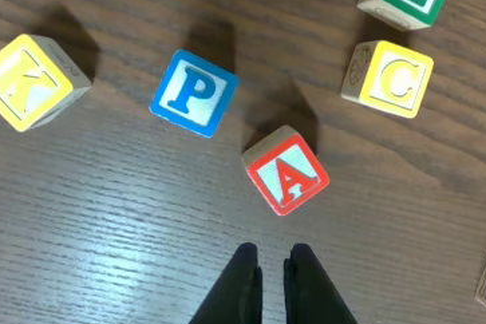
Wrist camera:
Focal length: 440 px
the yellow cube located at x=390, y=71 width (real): 4 cm
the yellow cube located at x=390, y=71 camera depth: 20 cm
